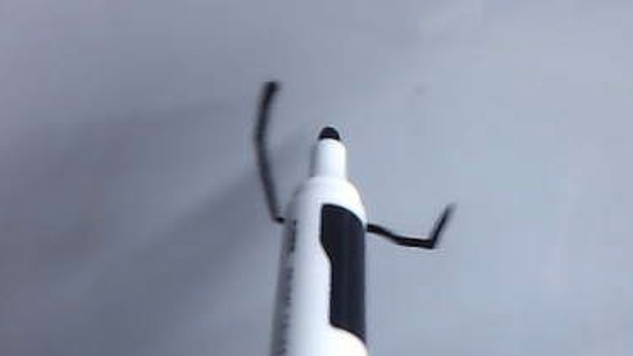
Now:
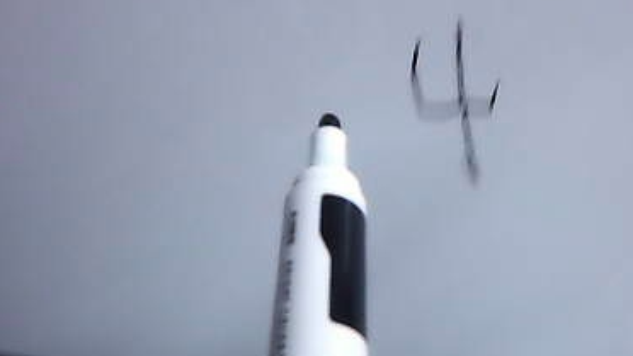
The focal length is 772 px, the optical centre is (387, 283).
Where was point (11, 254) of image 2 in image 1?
out of view
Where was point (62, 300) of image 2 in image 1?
out of view
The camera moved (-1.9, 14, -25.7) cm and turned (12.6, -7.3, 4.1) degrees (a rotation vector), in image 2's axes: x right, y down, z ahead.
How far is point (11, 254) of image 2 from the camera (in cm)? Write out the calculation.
Match in image 1: out of view, so can't triangulate
Depth: about 67.9 cm
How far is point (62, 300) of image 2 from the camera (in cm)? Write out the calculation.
Match in image 1: out of view, so can't triangulate
Depth: about 68.1 cm
